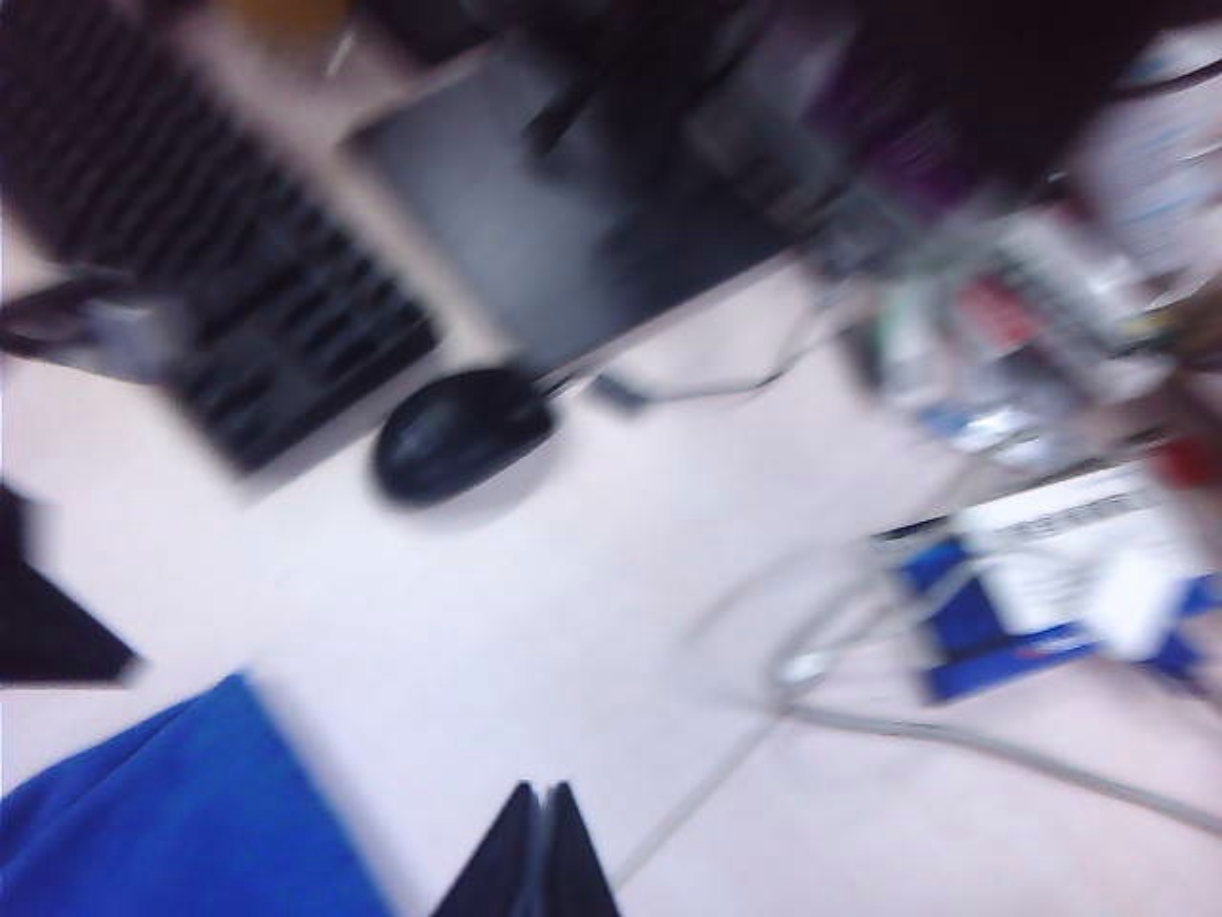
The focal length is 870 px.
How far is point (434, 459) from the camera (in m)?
0.46
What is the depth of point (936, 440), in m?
0.55
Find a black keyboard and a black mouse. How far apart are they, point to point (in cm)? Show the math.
Black keyboard: at (128, 170), depth ≈ 50.0 cm
Black mouse: at (468, 425), depth ≈ 47.0 cm
Gap in the image plane ≈ 24.7 cm
Depth gap = 50.0 - 47.0 = 3.0 cm
Distance = sqrt(gap in the image plane^2 + depth gap^2) = sqrt(24.7^2 + 3.0^2) = 24.9 cm
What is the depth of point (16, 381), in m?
0.47
